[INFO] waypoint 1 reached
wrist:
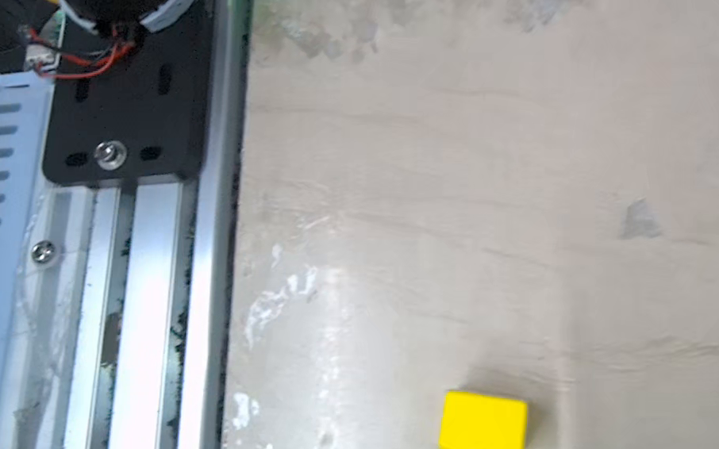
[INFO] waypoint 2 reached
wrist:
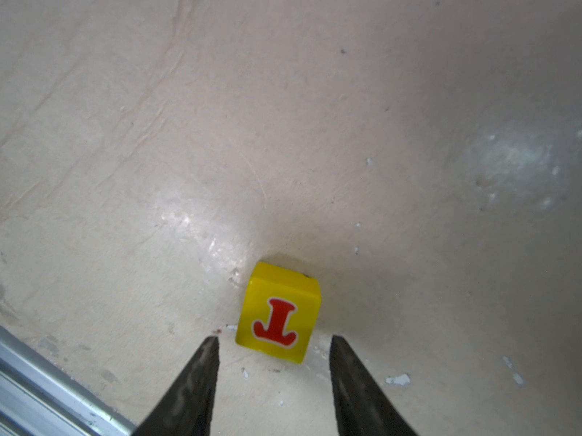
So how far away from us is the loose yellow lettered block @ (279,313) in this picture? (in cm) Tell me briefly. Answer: Close to 9.8 centimeters.
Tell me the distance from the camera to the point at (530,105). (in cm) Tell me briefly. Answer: 10.2 centimeters.
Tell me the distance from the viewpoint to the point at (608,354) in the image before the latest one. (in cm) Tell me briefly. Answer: Close to 19.7 centimeters.
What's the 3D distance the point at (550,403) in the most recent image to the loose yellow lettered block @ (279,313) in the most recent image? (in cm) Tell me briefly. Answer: My estimate is 13.1 centimeters.
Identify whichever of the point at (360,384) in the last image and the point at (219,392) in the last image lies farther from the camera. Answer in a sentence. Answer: The point at (219,392) in the last image lies farther out.
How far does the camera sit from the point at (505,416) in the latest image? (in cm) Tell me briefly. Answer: The depth is 12.3 centimeters.
